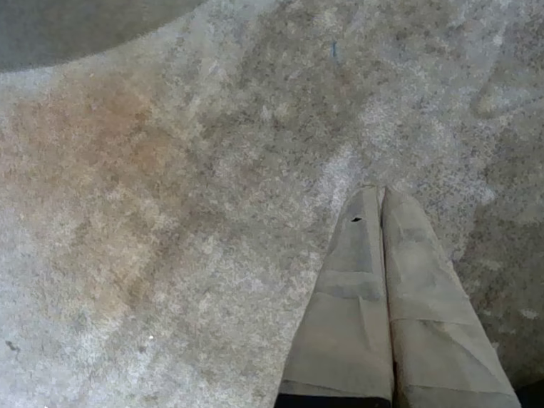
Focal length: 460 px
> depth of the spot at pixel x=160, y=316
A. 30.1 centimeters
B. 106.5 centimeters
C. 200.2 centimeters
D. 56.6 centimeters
D.
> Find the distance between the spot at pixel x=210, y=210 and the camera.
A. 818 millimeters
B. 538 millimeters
B.
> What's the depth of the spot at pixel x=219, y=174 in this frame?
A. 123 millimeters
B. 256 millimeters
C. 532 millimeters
C.
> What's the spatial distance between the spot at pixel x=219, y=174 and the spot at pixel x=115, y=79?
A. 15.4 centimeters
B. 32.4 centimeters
A.
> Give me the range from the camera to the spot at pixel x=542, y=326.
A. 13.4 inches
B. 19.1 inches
B.
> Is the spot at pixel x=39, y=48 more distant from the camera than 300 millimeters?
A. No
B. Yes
B.
